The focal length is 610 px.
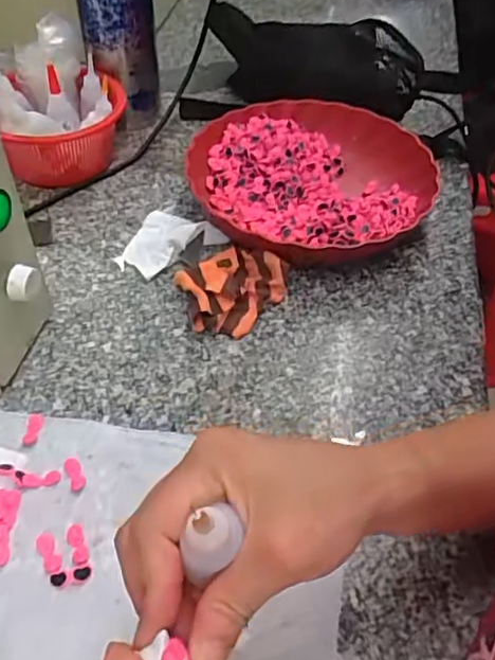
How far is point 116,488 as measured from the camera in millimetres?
420

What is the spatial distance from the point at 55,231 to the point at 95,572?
339 millimetres

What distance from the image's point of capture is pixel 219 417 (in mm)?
461

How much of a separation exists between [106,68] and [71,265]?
25.5cm

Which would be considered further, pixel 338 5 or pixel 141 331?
pixel 338 5

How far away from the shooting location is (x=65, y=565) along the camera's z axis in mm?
383

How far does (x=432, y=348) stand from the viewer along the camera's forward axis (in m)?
0.51

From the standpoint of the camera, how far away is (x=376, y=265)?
0.57 m

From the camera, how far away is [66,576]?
37.5cm

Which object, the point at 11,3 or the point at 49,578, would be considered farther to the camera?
the point at 11,3

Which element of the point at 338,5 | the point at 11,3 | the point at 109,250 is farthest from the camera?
the point at 338,5

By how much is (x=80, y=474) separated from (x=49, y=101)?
392mm

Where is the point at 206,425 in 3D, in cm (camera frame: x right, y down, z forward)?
(-3.0, 7.0, 45.8)

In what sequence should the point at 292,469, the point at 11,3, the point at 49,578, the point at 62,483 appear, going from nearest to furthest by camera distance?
the point at 292,469 < the point at 49,578 < the point at 62,483 < the point at 11,3

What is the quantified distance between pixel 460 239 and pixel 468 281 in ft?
0.20

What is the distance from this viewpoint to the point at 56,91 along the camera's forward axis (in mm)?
617

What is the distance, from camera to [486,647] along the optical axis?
308 mm

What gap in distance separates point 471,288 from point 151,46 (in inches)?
17.14

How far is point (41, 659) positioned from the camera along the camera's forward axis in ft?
1.12

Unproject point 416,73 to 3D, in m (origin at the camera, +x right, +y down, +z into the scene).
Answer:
(0.201, -0.305, 0.712)

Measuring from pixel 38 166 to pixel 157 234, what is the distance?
0.15m

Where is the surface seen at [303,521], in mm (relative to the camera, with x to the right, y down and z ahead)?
(21, 71, 230)

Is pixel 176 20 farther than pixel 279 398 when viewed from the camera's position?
Yes
